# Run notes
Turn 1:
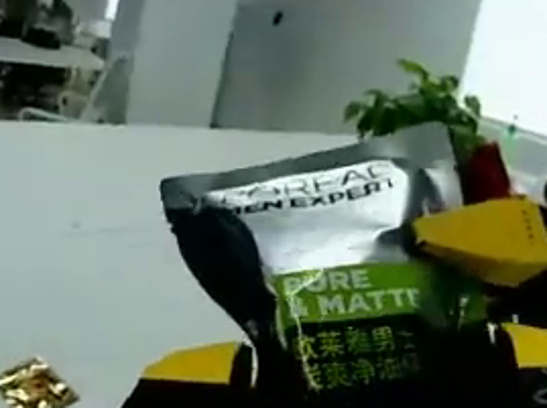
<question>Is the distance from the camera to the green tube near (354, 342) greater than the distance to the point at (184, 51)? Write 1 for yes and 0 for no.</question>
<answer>0</answer>
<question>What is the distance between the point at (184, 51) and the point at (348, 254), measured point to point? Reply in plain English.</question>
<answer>The 3D distance between the point at (184, 51) and the point at (348, 254) comes to 10.2 feet.</answer>
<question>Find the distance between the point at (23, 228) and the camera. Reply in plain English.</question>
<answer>Seen from the camera, the point at (23, 228) lies at a depth of 1.9 feet.</answer>
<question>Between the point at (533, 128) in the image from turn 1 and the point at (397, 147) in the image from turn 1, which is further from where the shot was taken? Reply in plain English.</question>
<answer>Ranking the point at (397, 147) in the image from turn 1 and the point at (533, 128) in the image from turn 1 by depth, the farther comes out as the point at (533, 128) in the image from turn 1.</answer>
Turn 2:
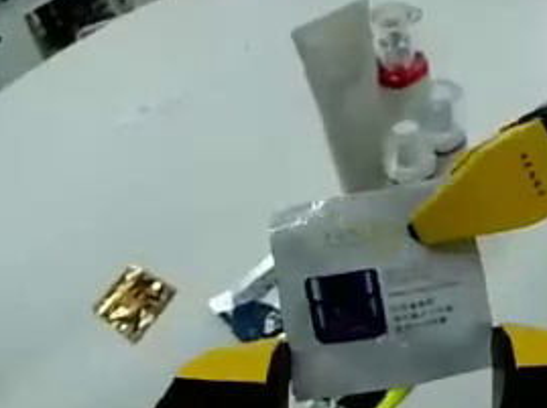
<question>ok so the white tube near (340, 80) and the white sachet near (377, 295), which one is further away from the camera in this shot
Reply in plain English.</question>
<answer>As for the white tube near (340, 80) and the white sachet near (377, 295), the farther away is the white tube.</answer>
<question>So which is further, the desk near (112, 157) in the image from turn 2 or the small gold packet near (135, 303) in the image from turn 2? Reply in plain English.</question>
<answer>Between the small gold packet near (135, 303) in the image from turn 2 and the desk near (112, 157) in the image from turn 2, the one that lies farther from the camera is the desk.</answer>
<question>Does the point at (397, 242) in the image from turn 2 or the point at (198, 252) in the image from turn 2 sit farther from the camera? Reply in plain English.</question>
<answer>From the camera's viewpoint, the farther of the point at (397, 242) in the image from turn 2 and the point at (198, 252) in the image from turn 2 is the point at (198, 252) in the image from turn 2.</answer>
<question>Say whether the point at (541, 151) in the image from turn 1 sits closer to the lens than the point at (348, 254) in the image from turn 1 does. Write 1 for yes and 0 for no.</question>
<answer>0</answer>
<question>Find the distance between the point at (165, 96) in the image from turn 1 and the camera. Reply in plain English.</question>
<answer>The point at (165, 96) in the image from turn 1 lies at roughly 9.9 feet from the camera.</answer>
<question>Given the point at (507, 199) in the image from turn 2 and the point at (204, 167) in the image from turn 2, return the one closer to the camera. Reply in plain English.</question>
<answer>Between the point at (204, 167) in the image from turn 2 and the point at (507, 199) in the image from turn 2, the nearer to the camera turns out to be the point at (507, 199) in the image from turn 2.</answer>
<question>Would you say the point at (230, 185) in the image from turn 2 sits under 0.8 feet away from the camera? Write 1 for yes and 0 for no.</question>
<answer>0</answer>
